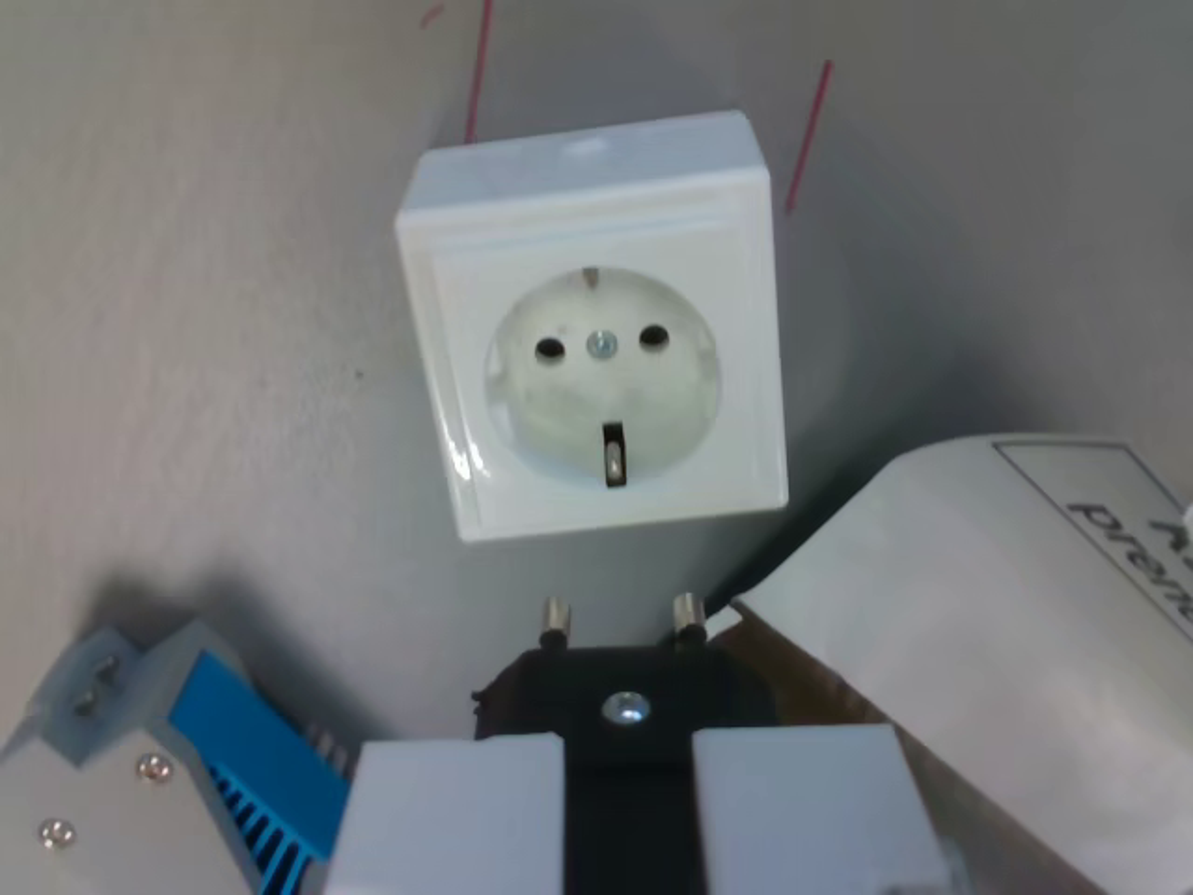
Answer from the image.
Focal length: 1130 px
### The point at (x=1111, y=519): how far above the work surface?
43 millimetres

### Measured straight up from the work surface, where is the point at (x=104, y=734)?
35 millimetres

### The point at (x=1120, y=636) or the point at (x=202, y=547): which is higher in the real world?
The point at (x=1120, y=636)

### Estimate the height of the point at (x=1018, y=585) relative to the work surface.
17 millimetres

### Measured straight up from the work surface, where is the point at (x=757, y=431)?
50 millimetres

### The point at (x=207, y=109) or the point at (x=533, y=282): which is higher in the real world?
The point at (x=533, y=282)

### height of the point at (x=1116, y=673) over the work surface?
17 millimetres

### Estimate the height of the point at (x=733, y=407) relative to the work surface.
51 millimetres

